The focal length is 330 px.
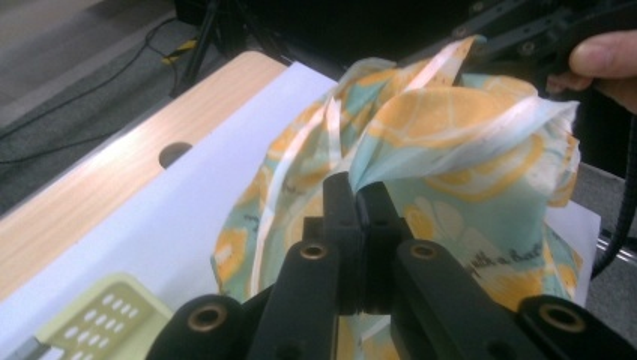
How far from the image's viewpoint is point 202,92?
20.59 inches

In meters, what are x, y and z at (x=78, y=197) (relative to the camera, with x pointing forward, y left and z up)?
(0.404, 0.299, -0.021)

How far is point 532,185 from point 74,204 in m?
0.474

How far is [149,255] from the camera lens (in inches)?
13.77

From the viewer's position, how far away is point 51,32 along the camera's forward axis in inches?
63.45

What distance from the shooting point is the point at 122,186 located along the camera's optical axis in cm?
41.7

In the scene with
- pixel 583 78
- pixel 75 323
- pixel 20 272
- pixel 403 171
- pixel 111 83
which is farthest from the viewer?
pixel 111 83

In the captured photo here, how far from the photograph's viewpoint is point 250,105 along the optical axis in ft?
1.587

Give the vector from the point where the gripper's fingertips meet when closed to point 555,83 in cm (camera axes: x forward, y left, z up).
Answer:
(7.7, -13.0, 6.5)

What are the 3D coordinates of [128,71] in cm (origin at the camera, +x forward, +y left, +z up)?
(152.7, 89.8, 51.5)

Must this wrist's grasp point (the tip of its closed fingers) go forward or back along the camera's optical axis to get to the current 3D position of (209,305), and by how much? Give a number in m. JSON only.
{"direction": "back", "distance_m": 0.054}

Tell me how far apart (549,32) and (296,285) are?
180 millimetres

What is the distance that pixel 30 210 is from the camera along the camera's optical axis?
0.390 metres

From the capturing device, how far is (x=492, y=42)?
175 mm

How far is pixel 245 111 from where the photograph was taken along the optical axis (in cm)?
47.7

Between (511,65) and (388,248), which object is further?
(511,65)

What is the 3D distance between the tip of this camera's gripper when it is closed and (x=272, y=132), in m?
0.361

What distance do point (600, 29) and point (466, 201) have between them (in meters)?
0.122

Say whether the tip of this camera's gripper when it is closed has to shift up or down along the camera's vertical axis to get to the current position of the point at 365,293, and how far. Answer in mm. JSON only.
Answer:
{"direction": "down", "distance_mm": 22}

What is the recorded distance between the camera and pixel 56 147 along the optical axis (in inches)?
49.79

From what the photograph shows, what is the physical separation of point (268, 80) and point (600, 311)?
1.234 metres

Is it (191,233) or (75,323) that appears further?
(191,233)

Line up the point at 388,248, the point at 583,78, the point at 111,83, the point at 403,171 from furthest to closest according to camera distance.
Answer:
the point at 111,83
the point at 583,78
the point at 403,171
the point at 388,248

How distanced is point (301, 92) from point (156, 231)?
0.286 m

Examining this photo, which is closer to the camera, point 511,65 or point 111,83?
point 511,65

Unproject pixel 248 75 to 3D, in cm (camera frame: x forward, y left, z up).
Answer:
(55.1, 11.9, 17.7)

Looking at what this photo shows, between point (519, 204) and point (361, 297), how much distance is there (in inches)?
2.24
